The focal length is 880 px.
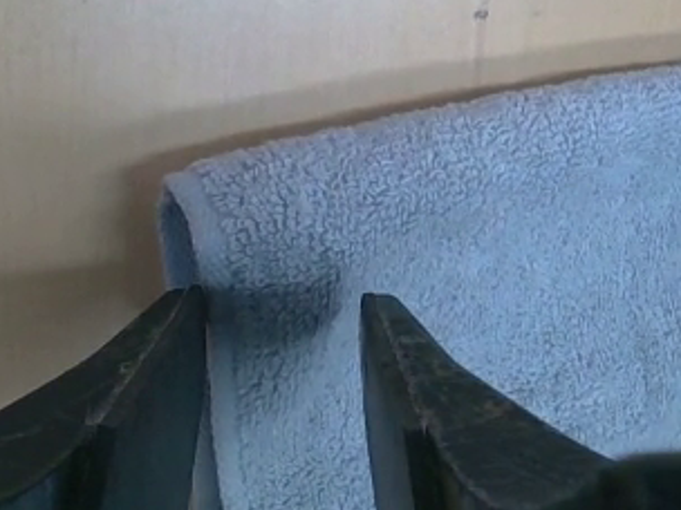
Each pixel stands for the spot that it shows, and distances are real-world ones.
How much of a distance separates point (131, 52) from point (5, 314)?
50 millimetres

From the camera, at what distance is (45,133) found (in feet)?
0.48

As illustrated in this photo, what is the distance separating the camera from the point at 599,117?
0.19 m

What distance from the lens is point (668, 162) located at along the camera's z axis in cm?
19.9

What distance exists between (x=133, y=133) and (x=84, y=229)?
0.062 feet

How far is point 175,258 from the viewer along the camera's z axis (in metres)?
0.15

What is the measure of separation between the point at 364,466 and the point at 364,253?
0.05 meters

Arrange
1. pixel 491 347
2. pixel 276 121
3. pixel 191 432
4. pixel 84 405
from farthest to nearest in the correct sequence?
pixel 491 347, pixel 276 121, pixel 191 432, pixel 84 405

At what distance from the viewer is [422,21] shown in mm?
174

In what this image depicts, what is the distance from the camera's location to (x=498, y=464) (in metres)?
0.08

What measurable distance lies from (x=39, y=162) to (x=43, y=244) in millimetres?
15

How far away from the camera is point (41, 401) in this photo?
3.75 inches

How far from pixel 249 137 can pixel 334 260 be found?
0.03 m

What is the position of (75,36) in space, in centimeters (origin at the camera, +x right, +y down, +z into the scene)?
(-4.4, -3.6, 14.3)

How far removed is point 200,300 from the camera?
0.15 meters

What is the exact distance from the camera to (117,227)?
15.6cm

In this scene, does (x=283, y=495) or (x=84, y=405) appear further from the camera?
(x=283, y=495)

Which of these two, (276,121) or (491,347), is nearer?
(276,121)

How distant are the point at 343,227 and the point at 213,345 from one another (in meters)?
0.03

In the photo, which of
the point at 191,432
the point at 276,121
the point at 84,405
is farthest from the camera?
the point at 276,121

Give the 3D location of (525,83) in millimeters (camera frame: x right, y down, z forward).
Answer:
(40, -37, 191)

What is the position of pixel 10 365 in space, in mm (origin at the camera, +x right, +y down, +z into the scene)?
(-58, 19, 153)

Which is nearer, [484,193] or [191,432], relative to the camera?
[191,432]
